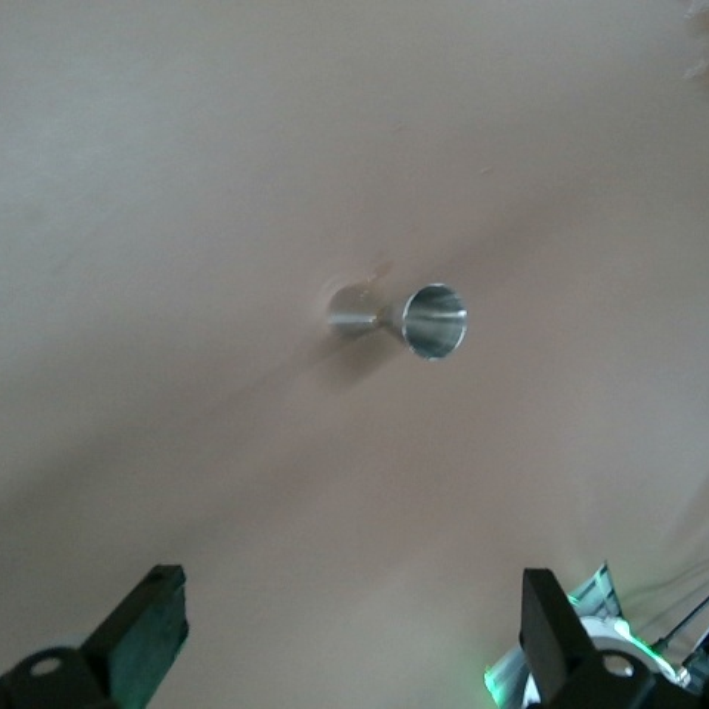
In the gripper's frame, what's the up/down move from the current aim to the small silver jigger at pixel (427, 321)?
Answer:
Estimate: 2.7 inches up.
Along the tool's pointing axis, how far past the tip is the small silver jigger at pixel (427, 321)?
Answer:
Estimated 9.3 inches.
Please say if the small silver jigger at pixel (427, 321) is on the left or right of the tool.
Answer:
It's right for the small silver jigger at pixel (427, 321).
